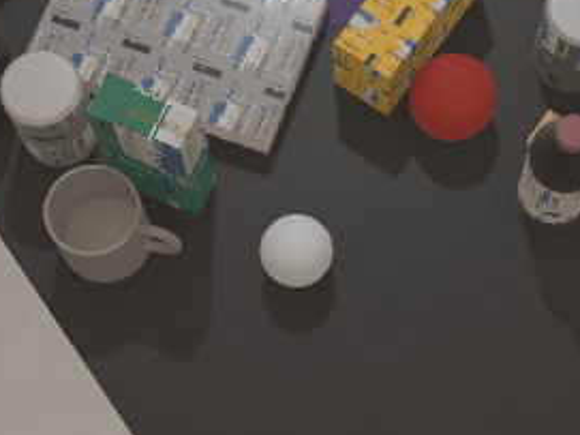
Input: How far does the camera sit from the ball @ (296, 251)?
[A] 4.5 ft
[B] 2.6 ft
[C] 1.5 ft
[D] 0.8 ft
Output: A
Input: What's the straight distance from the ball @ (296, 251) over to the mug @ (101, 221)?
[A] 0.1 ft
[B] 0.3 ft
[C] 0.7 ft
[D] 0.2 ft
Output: C
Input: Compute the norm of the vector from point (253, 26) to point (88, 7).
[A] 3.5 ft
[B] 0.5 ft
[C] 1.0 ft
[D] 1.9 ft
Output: B
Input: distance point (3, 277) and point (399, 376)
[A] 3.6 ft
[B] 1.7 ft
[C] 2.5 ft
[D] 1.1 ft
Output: A
